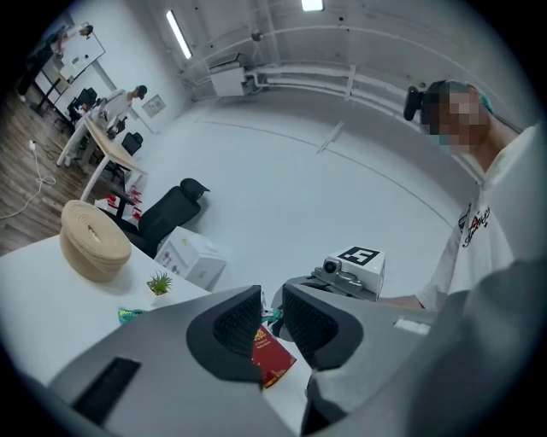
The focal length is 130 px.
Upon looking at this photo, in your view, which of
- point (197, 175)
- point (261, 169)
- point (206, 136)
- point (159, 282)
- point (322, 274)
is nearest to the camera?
point (322, 274)

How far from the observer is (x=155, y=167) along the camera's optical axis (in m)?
1.729

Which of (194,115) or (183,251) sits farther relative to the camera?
(194,115)

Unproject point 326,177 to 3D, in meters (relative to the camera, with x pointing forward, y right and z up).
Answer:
(1.033, 0.468, 0.363)

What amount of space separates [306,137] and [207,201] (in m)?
1.250

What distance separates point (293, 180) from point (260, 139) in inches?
30.21

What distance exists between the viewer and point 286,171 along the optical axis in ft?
3.705

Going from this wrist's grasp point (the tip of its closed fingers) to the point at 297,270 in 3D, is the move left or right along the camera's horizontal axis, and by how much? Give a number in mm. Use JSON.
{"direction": "right", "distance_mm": 153}

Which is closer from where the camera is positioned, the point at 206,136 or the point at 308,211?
the point at 308,211

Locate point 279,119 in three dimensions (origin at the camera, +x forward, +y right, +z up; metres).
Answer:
(1.523, 0.103, 1.375)

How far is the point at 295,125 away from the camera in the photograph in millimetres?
1413

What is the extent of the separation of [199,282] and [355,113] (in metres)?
2.782

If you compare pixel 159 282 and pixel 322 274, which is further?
pixel 159 282

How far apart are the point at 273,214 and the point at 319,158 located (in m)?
0.714

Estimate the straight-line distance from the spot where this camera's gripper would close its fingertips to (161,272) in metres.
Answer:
0.538

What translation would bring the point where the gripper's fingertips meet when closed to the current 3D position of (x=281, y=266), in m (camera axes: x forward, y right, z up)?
(0.720, 0.053, -0.265)

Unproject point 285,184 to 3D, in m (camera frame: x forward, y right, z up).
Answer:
(1.074, 0.107, 0.294)

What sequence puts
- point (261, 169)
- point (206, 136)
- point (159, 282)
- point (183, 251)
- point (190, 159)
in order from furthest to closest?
point (206, 136) > point (190, 159) > point (261, 169) > point (183, 251) > point (159, 282)

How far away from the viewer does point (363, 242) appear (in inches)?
30.90

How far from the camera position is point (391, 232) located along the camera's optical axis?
76.3 cm

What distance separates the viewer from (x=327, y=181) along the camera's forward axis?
3.330ft

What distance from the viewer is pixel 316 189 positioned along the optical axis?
3.290ft

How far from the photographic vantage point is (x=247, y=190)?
3.670ft

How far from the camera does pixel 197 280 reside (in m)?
0.694

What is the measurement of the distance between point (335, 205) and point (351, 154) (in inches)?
25.00

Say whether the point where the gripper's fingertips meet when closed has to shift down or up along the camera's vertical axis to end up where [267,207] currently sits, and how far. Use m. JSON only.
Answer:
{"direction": "up", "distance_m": 0.144}

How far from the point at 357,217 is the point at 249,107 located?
2.509 metres
